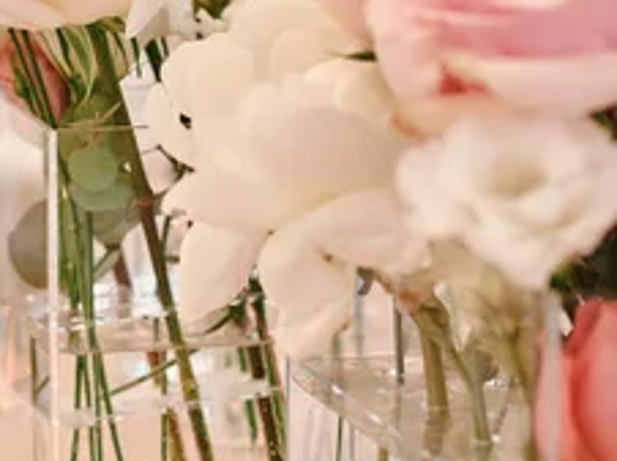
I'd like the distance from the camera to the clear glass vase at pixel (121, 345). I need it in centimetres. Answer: around 129 centimetres
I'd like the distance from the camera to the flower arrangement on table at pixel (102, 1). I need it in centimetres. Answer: around 120 centimetres
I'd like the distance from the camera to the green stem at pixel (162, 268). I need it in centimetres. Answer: around 128 centimetres
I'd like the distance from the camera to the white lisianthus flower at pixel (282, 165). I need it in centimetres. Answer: around 109 centimetres
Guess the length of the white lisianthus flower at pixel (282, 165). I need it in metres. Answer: around 0.08 metres
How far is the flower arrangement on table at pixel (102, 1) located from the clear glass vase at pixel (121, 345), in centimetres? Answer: around 13 centimetres
